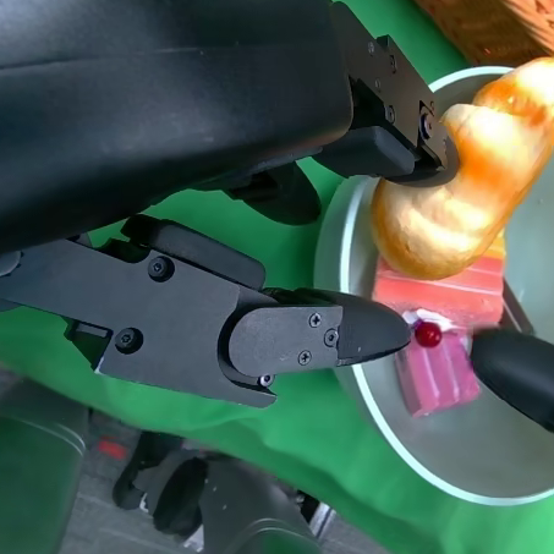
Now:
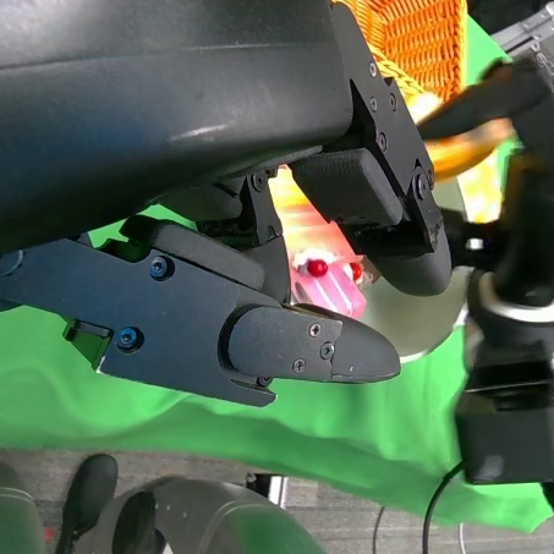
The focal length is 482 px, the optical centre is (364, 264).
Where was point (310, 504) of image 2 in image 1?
hidden
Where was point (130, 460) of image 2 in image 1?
hidden
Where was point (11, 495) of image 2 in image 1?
[64, 437]
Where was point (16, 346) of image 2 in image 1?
hidden
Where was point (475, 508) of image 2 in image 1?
out of view
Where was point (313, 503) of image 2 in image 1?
hidden
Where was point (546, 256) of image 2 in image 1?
out of view
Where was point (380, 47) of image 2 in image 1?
out of view
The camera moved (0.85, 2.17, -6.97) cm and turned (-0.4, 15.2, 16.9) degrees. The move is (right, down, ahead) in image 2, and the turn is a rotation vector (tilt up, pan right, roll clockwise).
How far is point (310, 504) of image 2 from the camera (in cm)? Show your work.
Match in image 1: hidden, so can't triangulate
Depth by eye ≈ 114.7 cm
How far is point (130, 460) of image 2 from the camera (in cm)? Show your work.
Match in image 1: hidden, so can't triangulate
Depth by eye ≈ 87.9 cm
